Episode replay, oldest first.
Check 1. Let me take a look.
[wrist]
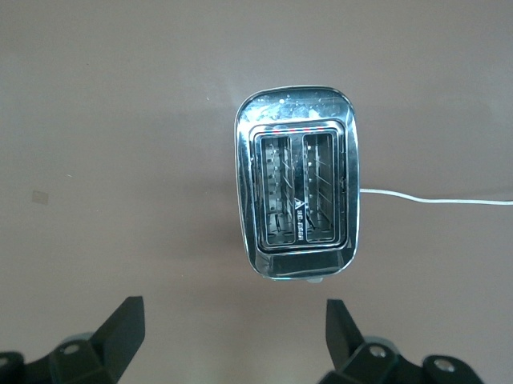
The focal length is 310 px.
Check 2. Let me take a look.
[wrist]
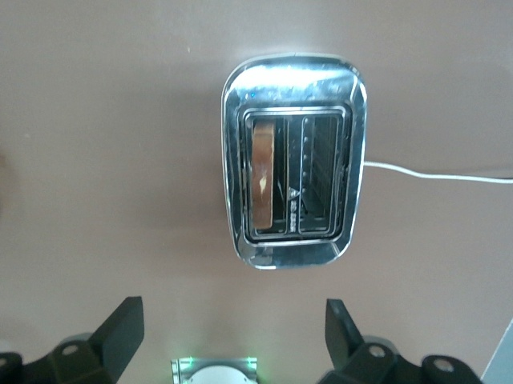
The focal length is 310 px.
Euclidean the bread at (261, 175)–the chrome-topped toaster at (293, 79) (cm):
10.4
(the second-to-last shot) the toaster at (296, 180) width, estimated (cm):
15.4
